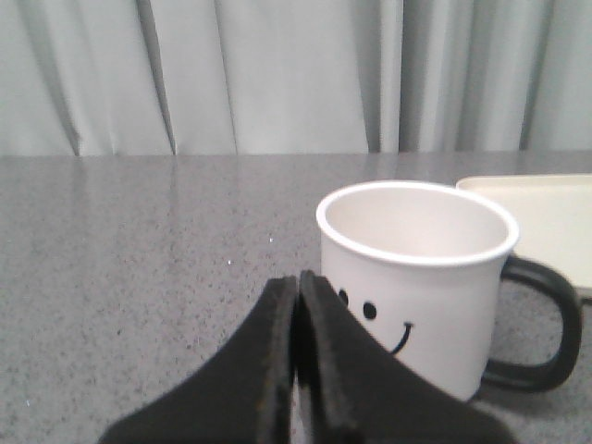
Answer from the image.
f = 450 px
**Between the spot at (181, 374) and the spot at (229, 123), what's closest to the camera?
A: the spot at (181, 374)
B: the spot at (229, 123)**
A

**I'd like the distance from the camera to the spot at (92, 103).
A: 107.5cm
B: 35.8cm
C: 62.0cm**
C

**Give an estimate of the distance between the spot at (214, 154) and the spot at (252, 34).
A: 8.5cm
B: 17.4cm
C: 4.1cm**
B

